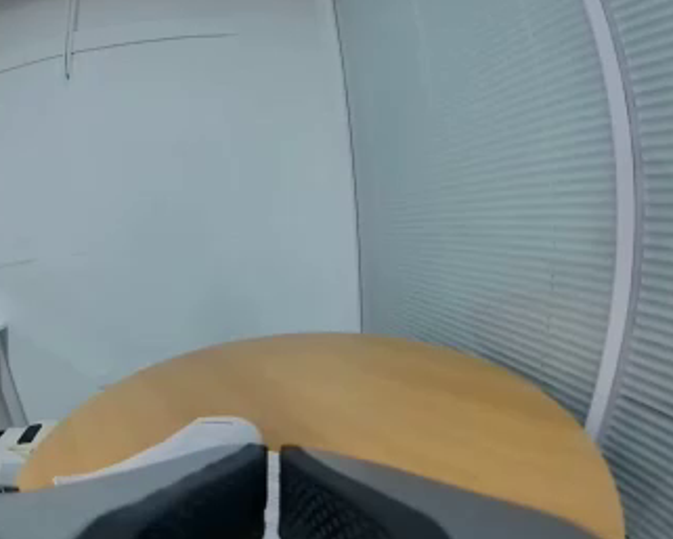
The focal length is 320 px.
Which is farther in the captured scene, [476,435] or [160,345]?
[160,345]

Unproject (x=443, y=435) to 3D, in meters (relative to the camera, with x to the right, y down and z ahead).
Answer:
(0.183, 0.265, 0.481)

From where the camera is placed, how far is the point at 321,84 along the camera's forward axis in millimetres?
1605

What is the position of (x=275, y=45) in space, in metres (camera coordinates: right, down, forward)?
(-0.292, -1.271, 1.570)

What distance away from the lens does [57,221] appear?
123.2cm

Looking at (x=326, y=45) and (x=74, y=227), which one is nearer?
(x=74, y=227)

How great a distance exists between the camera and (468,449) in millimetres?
441

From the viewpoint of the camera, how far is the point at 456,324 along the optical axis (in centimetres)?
96.2

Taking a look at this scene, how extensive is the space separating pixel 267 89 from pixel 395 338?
144.3 cm

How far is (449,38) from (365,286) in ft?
3.39

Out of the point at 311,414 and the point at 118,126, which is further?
the point at 118,126

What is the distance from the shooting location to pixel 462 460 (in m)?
0.42

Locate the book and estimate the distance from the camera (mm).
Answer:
(214, 435), 383 mm

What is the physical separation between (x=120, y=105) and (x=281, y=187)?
97.2 centimetres

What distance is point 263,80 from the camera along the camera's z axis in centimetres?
155.9

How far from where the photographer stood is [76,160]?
124.7 cm

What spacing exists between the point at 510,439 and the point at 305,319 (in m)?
1.30

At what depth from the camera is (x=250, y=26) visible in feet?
5.00
